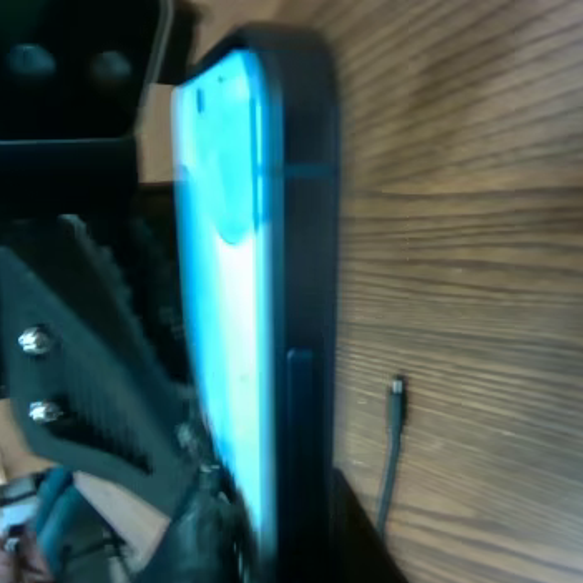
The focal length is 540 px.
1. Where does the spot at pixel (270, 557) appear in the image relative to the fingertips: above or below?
below
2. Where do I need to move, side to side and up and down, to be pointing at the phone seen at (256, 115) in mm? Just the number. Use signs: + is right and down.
(-4, -65)
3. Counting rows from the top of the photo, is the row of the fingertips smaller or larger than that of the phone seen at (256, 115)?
larger
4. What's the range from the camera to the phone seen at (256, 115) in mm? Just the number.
57
